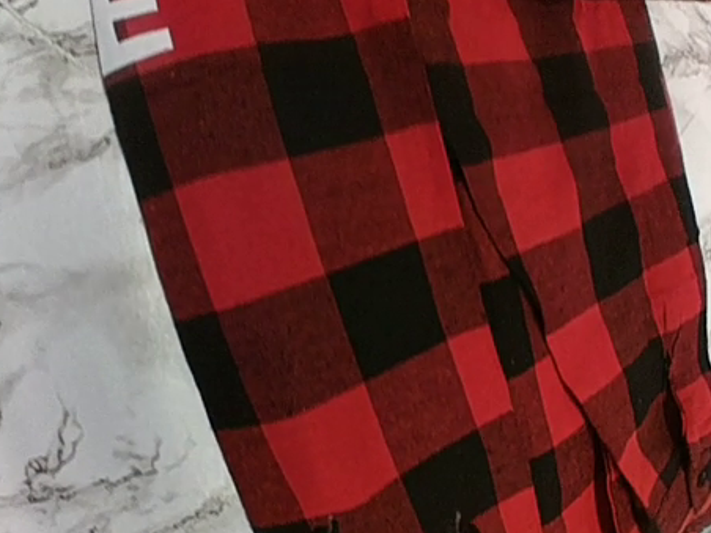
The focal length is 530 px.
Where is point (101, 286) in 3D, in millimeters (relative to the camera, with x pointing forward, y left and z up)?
(153, 79, -6)

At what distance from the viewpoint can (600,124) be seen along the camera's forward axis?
0.221 metres

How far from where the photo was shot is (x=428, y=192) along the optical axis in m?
0.184

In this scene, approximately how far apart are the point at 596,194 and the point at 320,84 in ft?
0.439

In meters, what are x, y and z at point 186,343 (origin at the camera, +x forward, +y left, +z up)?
(0.160, 0.053, -0.024)

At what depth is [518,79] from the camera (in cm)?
19.8

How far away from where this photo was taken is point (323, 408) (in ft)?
0.546

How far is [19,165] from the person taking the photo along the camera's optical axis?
0.141 metres

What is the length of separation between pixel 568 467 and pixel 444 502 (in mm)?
69

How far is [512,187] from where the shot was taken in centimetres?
19.9

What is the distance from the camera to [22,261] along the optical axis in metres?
0.143

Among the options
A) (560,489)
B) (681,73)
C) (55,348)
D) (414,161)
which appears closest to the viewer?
(55,348)

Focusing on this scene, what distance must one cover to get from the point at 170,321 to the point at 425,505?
0.114m

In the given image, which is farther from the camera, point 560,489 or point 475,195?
point 560,489

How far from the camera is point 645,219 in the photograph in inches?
9.26

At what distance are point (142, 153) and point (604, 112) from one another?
0.199 meters

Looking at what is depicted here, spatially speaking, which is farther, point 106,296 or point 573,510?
point 573,510

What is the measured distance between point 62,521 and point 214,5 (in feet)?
0.574

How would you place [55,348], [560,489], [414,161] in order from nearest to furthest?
[55,348]
[414,161]
[560,489]

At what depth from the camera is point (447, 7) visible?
181 mm

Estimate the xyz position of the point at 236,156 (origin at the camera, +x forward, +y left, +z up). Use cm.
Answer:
(15.5, 3.6, 3.3)

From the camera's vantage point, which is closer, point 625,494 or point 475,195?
point 475,195
